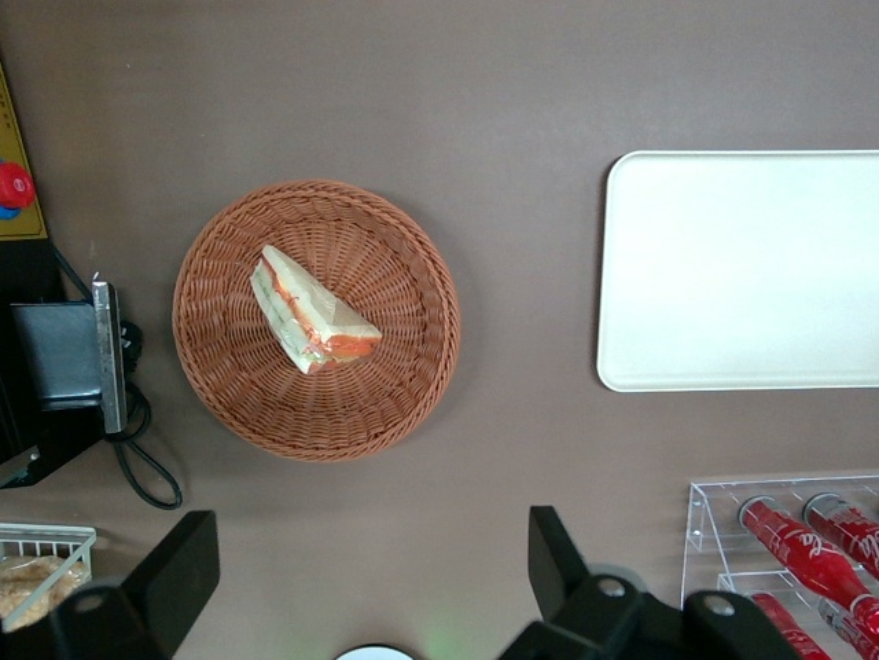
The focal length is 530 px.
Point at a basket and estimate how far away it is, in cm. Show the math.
Pixel: (412, 399)
Endpoints: (172, 321), (459, 321)
Apparent size = 459 - 172 = 287 px
Actual size ~ 29.1 cm
Depth = focal length * actual size / apparent size = 530 * 29.1 / 287 = 53.7 cm
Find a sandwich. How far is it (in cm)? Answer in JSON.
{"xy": [311, 314], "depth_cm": 48.2}
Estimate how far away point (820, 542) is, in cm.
58.1
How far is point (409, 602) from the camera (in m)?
0.686
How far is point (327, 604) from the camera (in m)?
0.683
